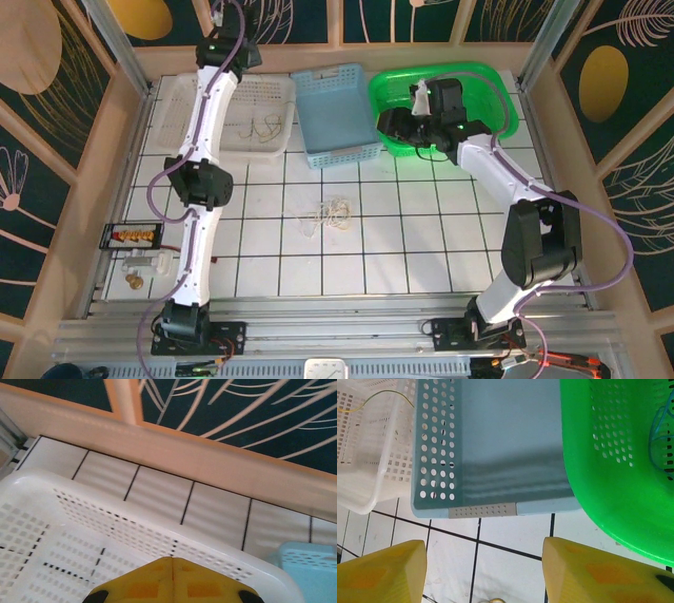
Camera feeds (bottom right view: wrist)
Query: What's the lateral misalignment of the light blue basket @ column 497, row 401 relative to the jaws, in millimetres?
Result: 24mm right.
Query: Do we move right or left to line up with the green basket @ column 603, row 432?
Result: Right.
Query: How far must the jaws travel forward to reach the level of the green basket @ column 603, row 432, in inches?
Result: Approx. 4.1in.
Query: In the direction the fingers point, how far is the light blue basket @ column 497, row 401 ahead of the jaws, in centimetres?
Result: Approx. 27.6cm.
